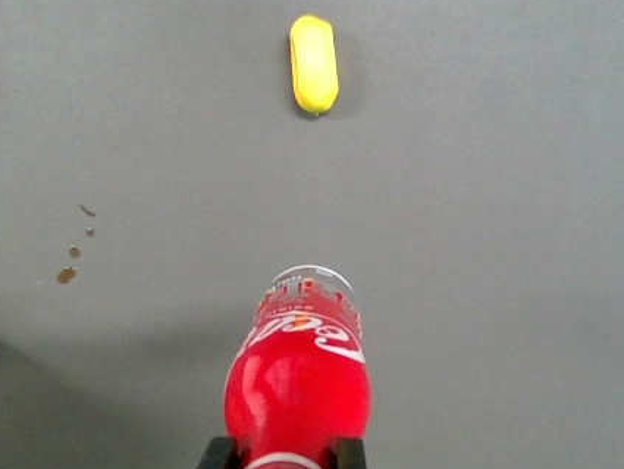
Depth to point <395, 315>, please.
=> 59.7 centimetres
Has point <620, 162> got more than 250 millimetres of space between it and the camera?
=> Yes
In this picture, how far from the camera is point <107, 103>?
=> 56.5 centimetres
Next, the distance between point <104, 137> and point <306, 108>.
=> 20.5 centimetres
